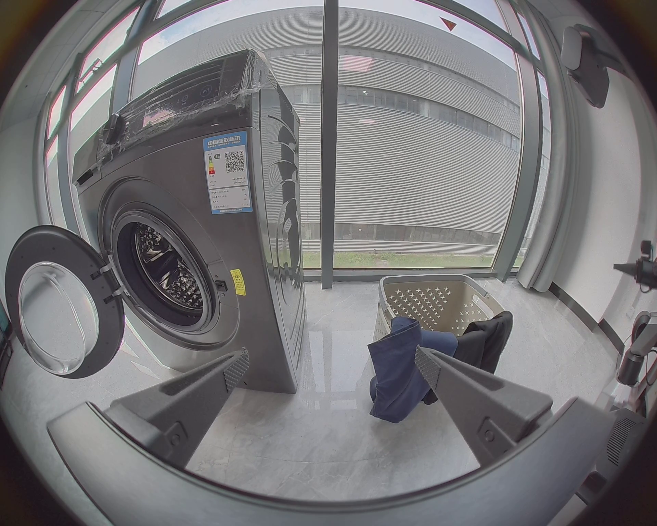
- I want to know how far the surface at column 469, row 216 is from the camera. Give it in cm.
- 104.5 centimeters
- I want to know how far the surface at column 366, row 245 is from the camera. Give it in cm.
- 113.6 centimeters
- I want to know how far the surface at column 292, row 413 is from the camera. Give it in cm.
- 46.2 centimeters
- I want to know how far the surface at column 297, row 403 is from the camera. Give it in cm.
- 49.7 centimeters
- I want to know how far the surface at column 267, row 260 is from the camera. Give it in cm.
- 28.0 centimeters
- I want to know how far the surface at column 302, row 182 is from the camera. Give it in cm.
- 91.7 centimeters
